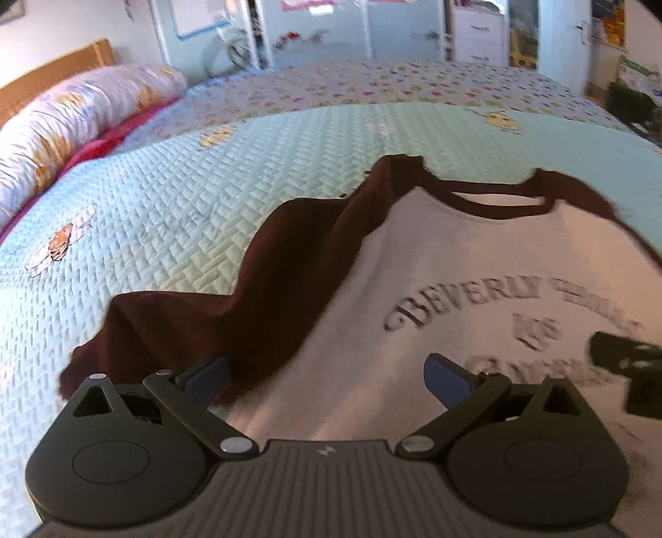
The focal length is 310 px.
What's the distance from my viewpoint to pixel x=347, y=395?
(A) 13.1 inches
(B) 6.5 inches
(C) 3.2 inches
B
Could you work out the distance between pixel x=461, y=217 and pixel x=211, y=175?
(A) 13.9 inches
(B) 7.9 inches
A
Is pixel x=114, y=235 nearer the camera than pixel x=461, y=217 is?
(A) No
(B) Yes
A
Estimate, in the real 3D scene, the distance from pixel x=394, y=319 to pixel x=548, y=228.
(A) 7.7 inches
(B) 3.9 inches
A
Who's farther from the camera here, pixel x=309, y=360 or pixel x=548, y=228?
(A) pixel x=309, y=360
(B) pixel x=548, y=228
B
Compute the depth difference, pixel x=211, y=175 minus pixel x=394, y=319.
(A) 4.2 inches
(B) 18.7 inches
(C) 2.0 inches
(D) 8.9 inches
D
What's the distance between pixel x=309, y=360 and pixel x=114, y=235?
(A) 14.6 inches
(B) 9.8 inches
A
